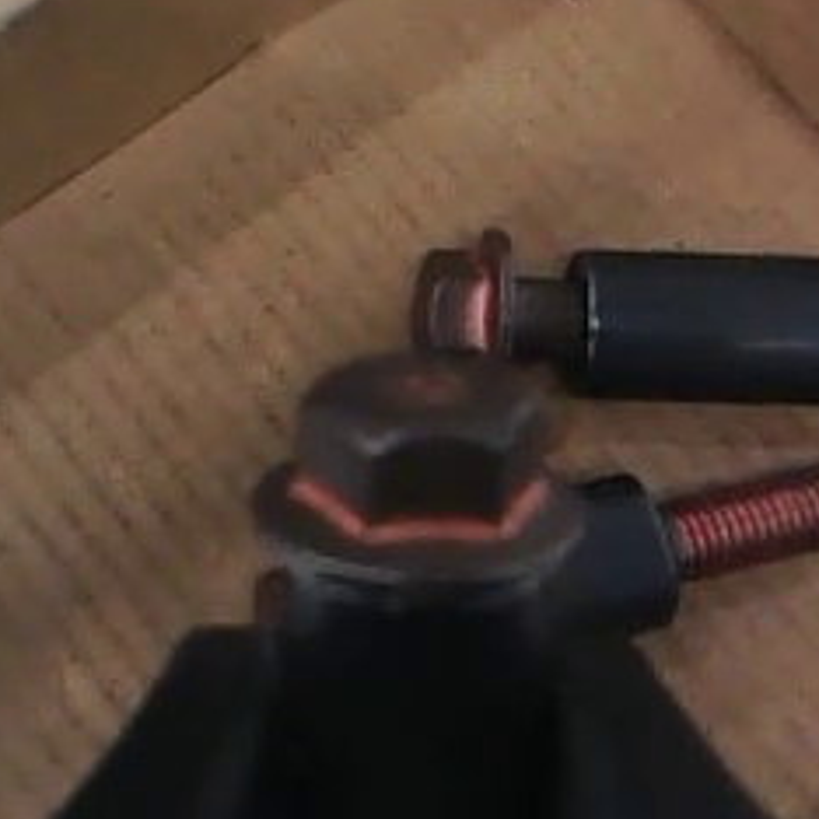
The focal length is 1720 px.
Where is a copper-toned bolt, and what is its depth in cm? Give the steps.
Location: (638, 323)
Opposite edges: (723, 399), (734, 256)
Apparent size = √((734 − 723)² + (399 − 256)²) = 143 px
Actual size ≈ 1.7 cm
Distance = focal length × actual size ÷ apparent size = 1720 × 1.7 ÷ 143 = 20.4 cm
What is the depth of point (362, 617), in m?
0.097
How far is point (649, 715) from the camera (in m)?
0.101
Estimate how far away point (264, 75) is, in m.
0.218
